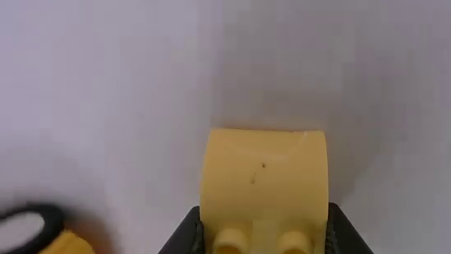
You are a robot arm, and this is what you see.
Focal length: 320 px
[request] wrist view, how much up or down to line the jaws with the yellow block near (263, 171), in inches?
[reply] up: 0.9 inches
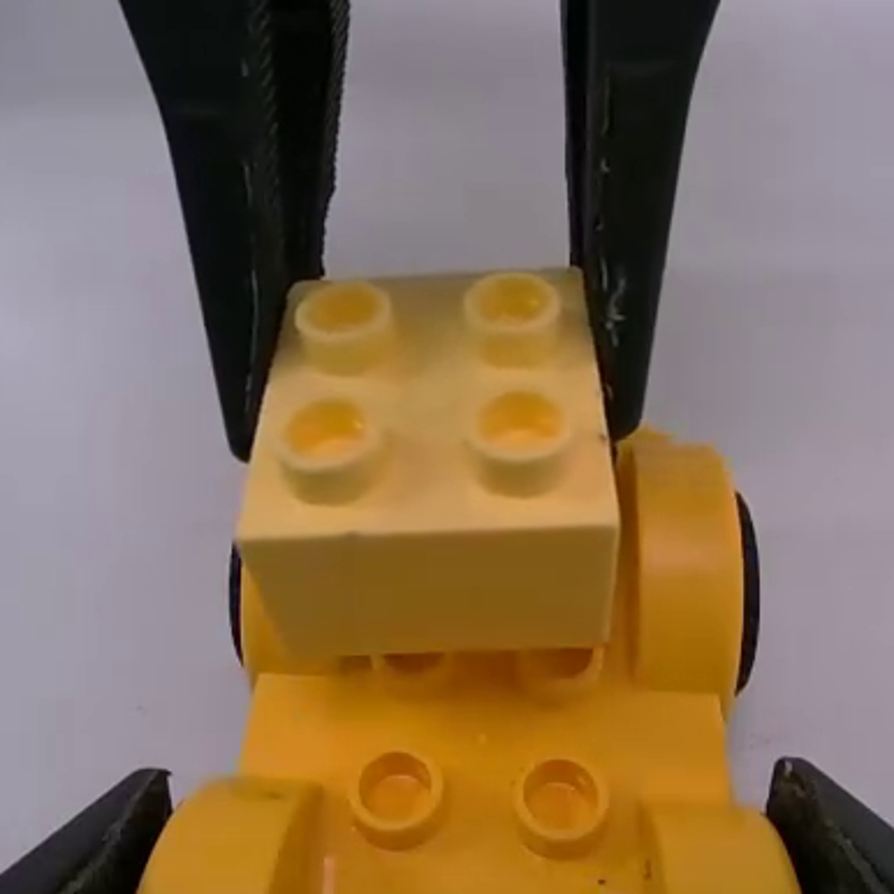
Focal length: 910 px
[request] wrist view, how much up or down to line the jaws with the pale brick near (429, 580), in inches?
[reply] up: 1.1 inches
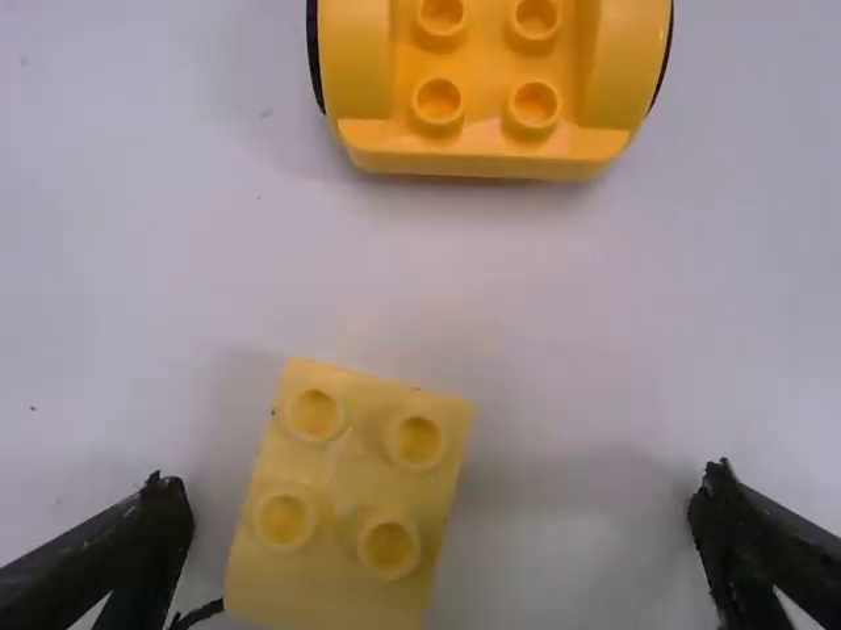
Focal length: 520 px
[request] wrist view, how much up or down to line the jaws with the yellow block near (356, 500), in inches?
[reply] up: 0.4 inches
